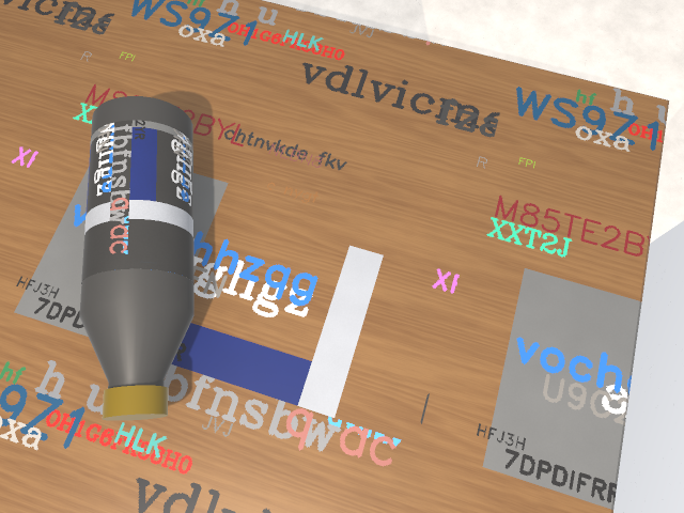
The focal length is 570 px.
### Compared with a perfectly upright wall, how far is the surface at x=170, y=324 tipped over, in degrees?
29°.

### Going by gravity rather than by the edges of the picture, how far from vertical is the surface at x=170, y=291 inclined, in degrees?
40°.

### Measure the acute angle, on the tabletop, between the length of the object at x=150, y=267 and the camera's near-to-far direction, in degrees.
9°.

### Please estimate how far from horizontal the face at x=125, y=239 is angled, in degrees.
3°.

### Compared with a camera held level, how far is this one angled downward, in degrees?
70°.

